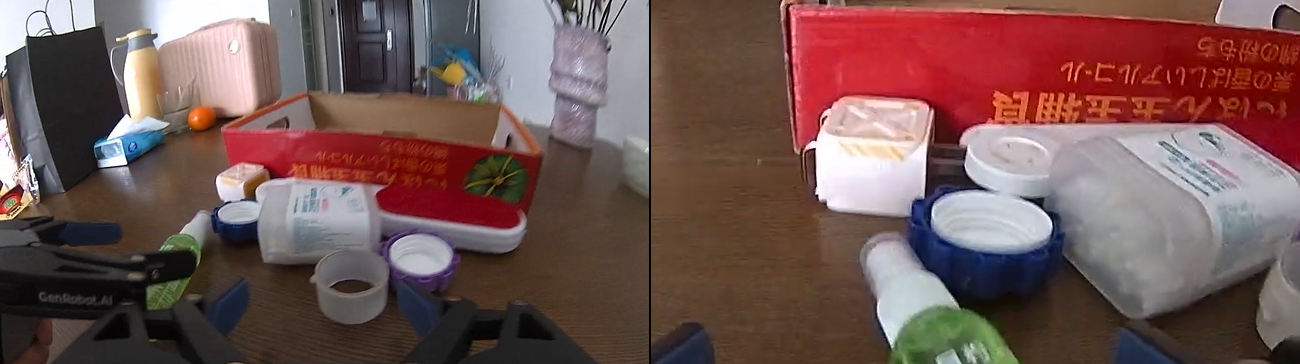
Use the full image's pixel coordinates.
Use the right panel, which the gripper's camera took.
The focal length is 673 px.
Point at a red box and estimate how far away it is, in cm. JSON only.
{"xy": [1100, 70], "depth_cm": 28.7}
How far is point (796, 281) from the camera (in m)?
0.23
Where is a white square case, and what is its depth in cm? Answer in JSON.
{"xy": [875, 155], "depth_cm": 25.2}
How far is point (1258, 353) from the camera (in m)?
0.20
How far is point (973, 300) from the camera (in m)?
0.22
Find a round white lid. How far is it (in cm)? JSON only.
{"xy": [1014, 164], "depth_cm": 25.2}
